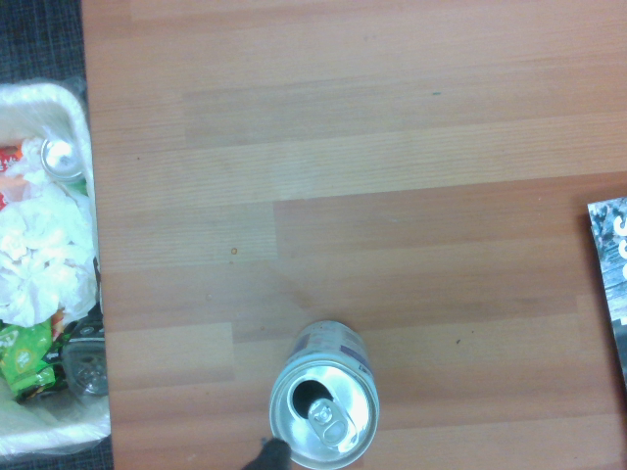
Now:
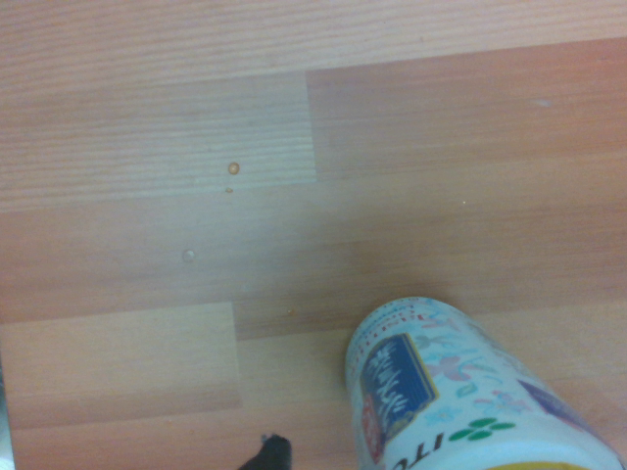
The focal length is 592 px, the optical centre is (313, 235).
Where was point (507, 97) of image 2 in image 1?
[377, 217]
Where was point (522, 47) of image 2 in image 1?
[384, 192]
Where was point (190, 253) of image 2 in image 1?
[209, 295]
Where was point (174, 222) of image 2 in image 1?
[202, 279]
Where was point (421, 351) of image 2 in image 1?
[311, 337]
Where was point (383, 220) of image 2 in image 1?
[312, 280]
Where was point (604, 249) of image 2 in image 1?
[428, 297]
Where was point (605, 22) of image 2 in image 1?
[427, 179]
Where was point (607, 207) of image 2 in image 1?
[429, 274]
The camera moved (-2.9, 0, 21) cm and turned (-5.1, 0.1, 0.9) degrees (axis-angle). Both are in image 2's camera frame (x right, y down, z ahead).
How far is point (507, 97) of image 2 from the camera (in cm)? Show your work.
In image 1: (377, 217)
Lens distortion: small
Corrected for the turn = (377, 217) rotated by (5.1, -0.1, -0.9) degrees = (376, 163)
Shift in x = 376 − 507 = -131 px
Pixels from centre = 376 − 313 = 63 px
Depth = (focal length × move right − pixels from centre × move ahead) / shift = (592 × (-2.9) − 63 × 21) / (-131) = (-1716.8 − 1323) / (-131) = -3039.8 / (-131) = 23.2 cm
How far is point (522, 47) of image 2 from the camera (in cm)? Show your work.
In image 1: (384, 192)
Lens distortion: small
Corrected for the turn = (384, 192) rotated by (5.1, -0.1, -0.9) degrees = (383, 137)
Shift in x = 383 − 522 = -139 px
Pixels from centre = 383 − 313 = 70 px
Depth = (focal length × move right − pixels from centre × move ahead) / shift = (592 × (-2.9) − 70 × 21) / (-139) = (-1716.8 − 1470) / (-139) = -3186.8 / (-139) = 22.9 cm
